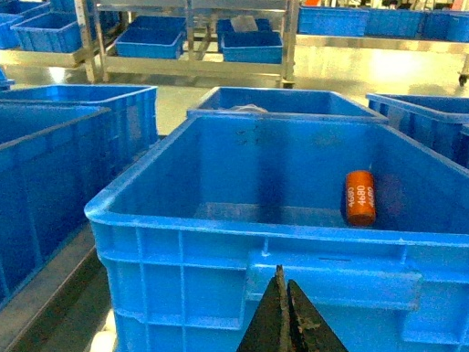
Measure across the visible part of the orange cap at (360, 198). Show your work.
Real span ≈ 4.3 cm
Edge pixels: (346, 198), (374, 198)
Apparent span = 374 - 346 = 28 px
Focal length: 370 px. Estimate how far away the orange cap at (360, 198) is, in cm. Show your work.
Distance from the camera = focal length * real span / apparent span = 370 * 4.3 / 28 = 56.8 cm
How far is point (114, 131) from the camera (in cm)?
75.4
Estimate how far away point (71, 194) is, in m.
0.53
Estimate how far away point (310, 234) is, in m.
0.21
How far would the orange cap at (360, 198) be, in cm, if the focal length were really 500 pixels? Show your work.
Distance from the camera = focal length * real span / apparent span = 500 * 4.3 / 28 = 76.8 cm
